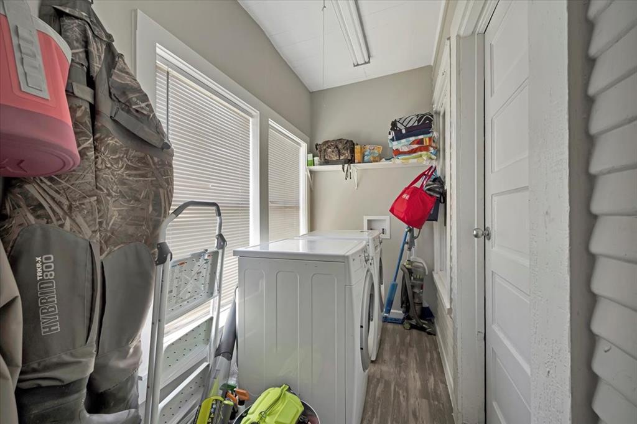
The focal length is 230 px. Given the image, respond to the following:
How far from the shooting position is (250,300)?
4.59 feet

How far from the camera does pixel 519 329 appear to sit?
941mm

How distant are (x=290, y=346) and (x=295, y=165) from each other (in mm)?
2156

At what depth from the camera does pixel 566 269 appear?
42 cm

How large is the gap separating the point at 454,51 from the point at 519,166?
0.95 m

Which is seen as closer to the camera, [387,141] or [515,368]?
[515,368]

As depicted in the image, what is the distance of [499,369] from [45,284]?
1.82 m

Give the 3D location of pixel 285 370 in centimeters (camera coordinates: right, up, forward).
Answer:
(-19, -91, 133)

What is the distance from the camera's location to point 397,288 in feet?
9.37

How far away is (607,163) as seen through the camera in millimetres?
374

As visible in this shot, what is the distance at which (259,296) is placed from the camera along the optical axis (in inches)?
54.2

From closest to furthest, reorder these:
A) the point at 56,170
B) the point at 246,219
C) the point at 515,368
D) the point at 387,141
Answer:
the point at 56,170
the point at 515,368
the point at 246,219
the point at 387,141

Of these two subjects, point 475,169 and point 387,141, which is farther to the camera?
point 387,141

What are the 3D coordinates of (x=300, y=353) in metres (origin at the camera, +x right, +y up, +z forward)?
(-0.10, -0.79, 1.29)

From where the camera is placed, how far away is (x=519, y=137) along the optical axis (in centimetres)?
94

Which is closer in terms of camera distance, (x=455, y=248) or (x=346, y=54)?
(x=455, y=248)

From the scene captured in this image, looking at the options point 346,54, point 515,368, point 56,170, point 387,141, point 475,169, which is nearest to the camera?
point 56,170

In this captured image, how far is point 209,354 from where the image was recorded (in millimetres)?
1196

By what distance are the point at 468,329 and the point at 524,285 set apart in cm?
58

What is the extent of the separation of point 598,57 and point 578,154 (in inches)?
6.3

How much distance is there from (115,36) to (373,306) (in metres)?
2.12

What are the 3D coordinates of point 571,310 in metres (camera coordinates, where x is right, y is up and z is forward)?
(0.45, -0.18, 0.41)

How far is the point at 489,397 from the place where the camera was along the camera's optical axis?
1261 mm
